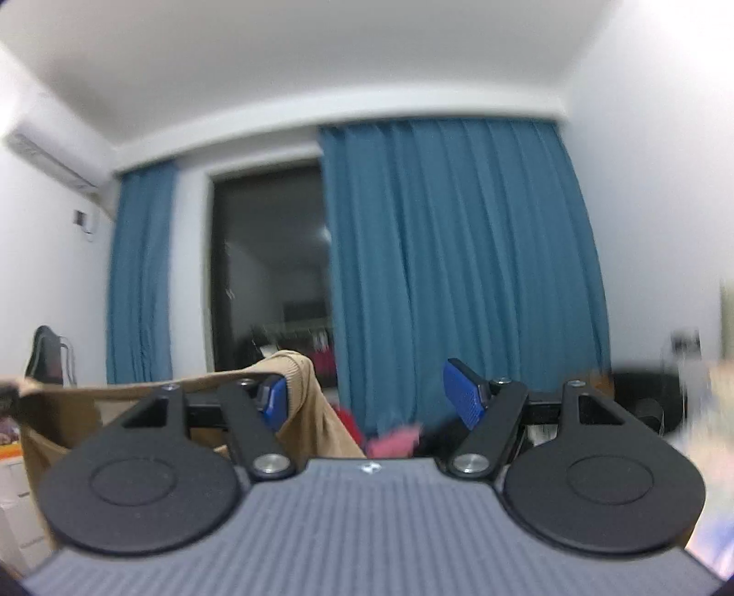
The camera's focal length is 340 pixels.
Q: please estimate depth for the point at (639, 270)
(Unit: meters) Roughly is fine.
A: 1.37m.
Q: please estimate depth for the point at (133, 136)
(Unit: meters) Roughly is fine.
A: 1.72m.
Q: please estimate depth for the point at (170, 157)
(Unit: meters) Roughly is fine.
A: 1.84m.
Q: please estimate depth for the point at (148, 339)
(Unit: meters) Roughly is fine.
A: 1.68m.
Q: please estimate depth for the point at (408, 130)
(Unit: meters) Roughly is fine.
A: 1.91m.
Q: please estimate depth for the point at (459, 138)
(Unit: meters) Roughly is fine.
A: 1.88m.
